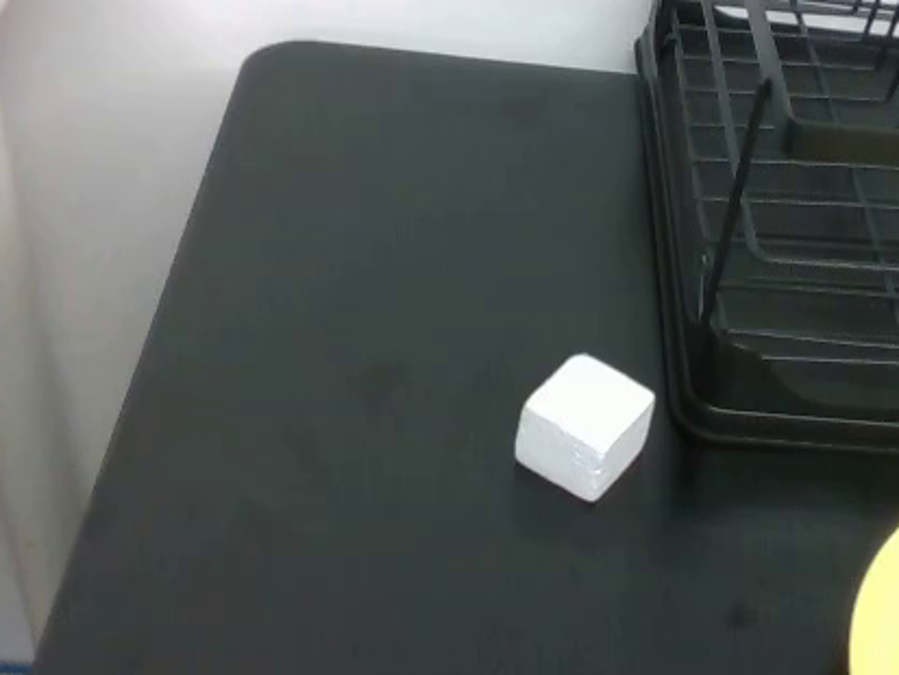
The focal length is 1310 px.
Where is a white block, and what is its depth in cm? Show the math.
Pixel: (584, 425)
Opposite edges: (553, 480), (615, 370)
Span in pixels = sqrt((615 - 553)^2 + (480 - 370)^2) = 126 px
True span: about 4.3 cm
Depth = focal length * true span / span in pixels = 1310 * 4.3 / 126 = 44.7 cm
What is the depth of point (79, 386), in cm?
82.8
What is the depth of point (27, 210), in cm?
74.0
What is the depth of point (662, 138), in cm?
61.1
